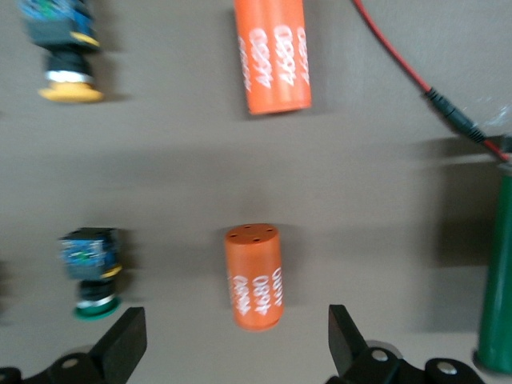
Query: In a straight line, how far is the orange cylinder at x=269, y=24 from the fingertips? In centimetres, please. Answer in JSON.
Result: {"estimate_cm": 17.5}
